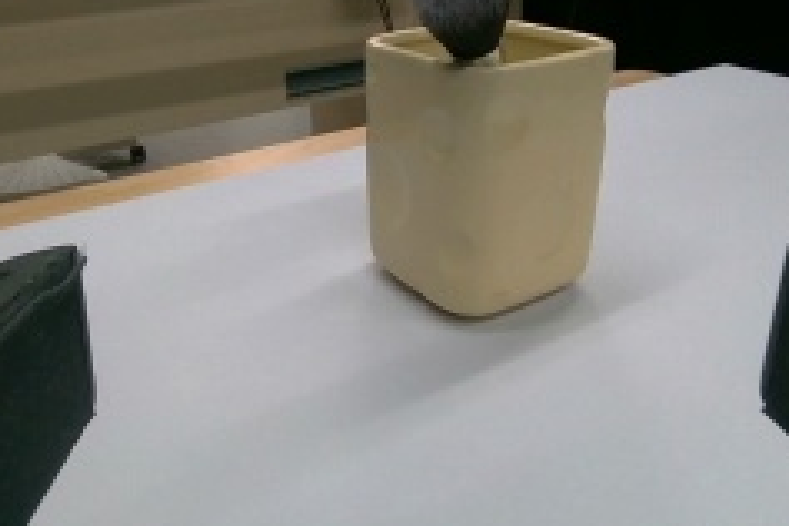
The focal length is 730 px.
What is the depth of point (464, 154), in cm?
27.0
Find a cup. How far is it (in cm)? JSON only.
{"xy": [487, 168], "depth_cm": 27.2}
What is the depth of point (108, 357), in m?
0.293
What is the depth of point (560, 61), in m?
0.269
